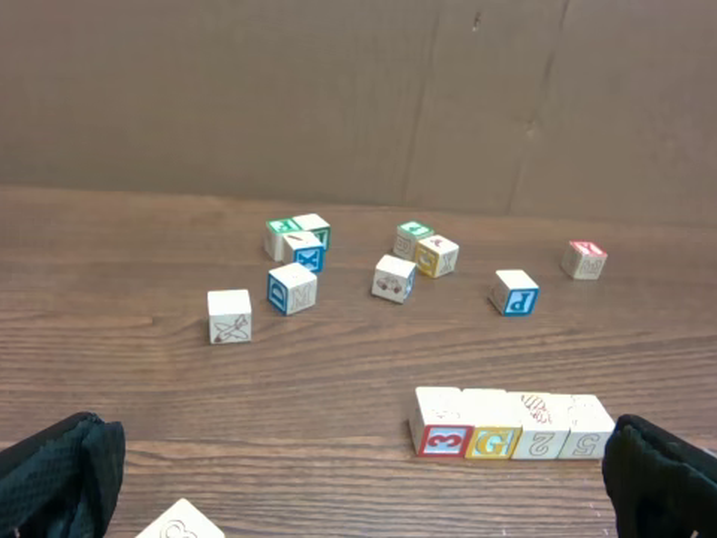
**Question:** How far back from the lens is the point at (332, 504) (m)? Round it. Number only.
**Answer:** 0.27

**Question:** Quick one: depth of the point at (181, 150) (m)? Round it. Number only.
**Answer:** 0.59

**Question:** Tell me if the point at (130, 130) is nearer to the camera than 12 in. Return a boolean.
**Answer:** False

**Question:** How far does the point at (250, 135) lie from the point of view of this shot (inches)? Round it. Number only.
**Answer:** 23

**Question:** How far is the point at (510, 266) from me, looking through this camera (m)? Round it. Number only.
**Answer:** 0.54

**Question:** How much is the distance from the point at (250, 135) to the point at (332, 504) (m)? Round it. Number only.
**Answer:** 0.45

